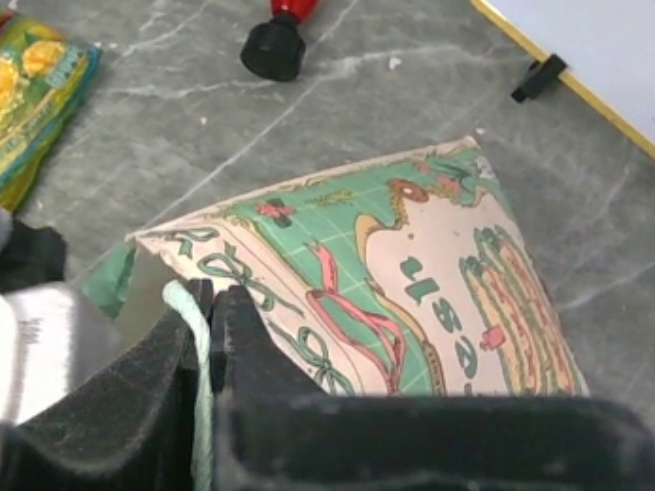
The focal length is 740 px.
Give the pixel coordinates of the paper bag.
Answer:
(421, 297)

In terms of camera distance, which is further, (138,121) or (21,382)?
(138,121)

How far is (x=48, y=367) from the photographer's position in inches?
5.56

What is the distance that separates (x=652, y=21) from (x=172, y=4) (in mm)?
320

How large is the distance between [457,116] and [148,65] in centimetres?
21.9

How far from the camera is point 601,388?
1.652 ft

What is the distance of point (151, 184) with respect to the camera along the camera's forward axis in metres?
0.485

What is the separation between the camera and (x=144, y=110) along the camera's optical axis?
49.4 centimetres

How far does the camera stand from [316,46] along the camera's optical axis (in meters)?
0.521

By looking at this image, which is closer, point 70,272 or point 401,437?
point 401,437

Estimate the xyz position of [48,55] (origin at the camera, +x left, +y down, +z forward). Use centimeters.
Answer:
(18.2, -12.4, 46.2)

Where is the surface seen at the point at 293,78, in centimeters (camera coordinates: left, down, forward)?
(2.4, -11.4, 50.2)

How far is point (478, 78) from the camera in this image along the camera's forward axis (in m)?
0.534

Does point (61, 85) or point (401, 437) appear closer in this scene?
point (401, 437)

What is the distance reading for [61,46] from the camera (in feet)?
1.533

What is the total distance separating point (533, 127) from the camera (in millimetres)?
532

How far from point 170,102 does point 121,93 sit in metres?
0.035

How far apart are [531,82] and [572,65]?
1.16 inches
